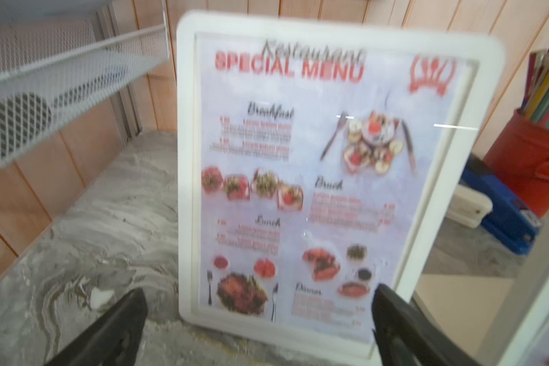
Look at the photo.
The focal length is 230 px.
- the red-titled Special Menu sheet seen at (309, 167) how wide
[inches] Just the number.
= 5.2
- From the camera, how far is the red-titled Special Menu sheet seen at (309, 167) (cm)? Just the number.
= 14.0
